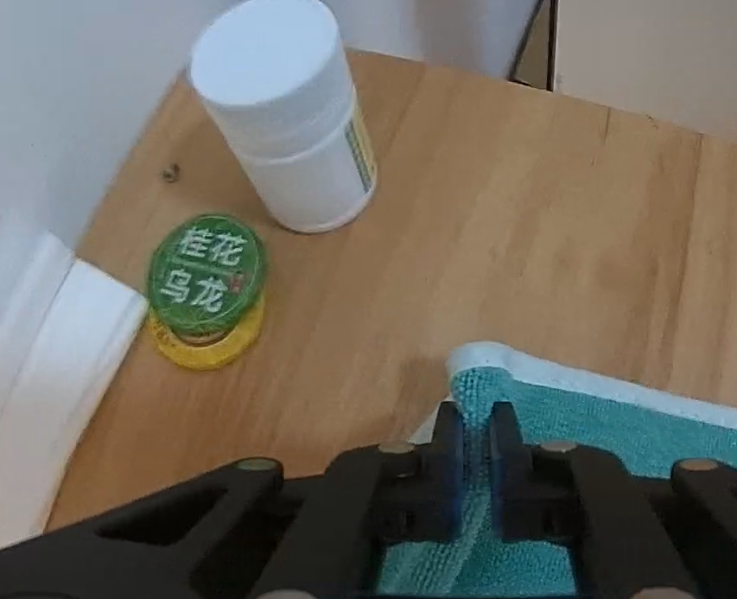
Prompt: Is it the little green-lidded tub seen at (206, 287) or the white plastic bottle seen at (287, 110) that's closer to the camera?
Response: the white plastic bottle

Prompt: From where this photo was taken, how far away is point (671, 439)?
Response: approx. 0.148 m

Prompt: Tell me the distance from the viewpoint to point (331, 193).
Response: approx. 0.173 m

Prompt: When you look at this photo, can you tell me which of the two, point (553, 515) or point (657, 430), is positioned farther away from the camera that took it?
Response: point (657, 430)

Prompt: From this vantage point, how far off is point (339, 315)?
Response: approx. 0.177 m

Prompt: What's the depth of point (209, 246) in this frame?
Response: approx. 0.183 m

